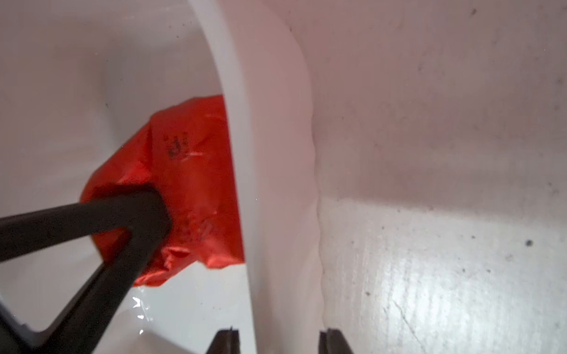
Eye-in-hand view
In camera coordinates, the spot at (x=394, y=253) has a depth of 12 centimetres.
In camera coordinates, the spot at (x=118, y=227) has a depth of 12 centimetres.
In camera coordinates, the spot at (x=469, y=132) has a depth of 10 centimetres.
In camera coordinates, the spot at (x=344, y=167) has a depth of 12 centimetres.
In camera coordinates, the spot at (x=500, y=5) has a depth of 9 centimetres.
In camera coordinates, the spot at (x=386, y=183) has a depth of 12 centimetres.
